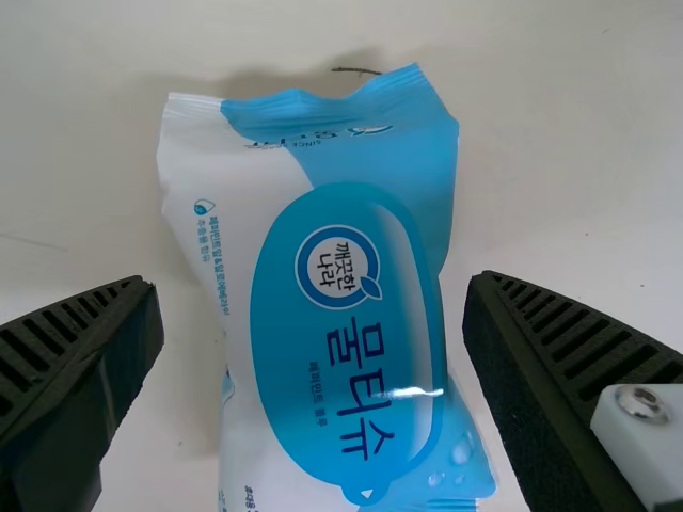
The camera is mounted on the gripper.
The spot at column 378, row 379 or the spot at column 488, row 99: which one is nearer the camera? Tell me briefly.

The spot at column 378, row 379 is nearer the lens.

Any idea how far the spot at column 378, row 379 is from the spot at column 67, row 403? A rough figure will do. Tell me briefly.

68 millimetres or so.

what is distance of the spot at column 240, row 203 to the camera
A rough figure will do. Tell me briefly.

The spot at column 240, row 203 sits about 110 millimetres away.

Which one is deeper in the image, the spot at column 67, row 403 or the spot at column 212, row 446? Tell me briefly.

The more distant is the spot at column 212, row 446.

